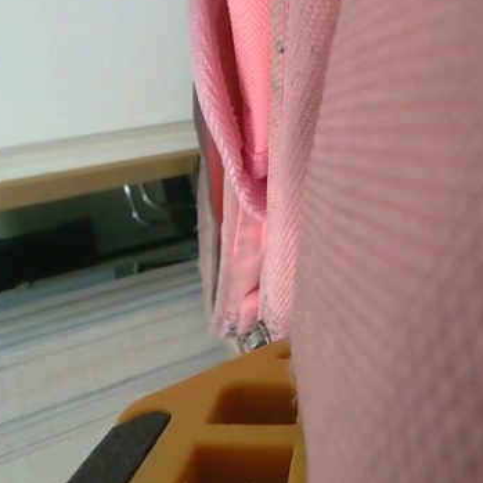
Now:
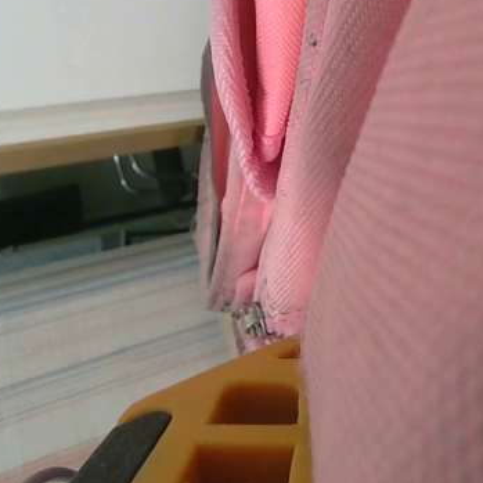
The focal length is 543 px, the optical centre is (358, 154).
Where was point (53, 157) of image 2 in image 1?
[58, 189]
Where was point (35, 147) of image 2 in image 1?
[40, 180]
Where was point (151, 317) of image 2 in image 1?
[158, 345]
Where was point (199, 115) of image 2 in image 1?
[196, 141]
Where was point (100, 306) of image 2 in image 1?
[108, 336]
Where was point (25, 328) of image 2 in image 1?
[35, 360]
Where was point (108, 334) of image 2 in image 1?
[116, 363]
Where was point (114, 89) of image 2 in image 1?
[114, 121]
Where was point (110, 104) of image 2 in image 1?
[111, 136]
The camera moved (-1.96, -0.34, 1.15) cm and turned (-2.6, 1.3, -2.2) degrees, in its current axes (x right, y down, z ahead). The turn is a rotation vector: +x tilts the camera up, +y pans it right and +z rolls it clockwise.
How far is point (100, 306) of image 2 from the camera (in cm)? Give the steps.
In image 1: (108, 336)
Lens distortion: small
Corrected for the turn = (108, 336) rotated by (2.6, -1.3, 2.2) degrees = (90, 301)
Disparity in x = 90 − 100 = -10 px
Pixels from centre = 90 − 358 = -268 px
Depth = (focal length × move right − pixels from centre × move ahead) / disparity = (543 × (-1.96) − (-268) × 1.15) / (-10) = (-1064.28 − (-308.2)) / (-10) = -756.08 / (-10) = 75.6 cm
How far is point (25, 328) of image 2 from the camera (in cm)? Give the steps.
In image 1: (35, 360)
Lens distortion: too large to triangulate
Estimated depth ≈ 71.3 cm
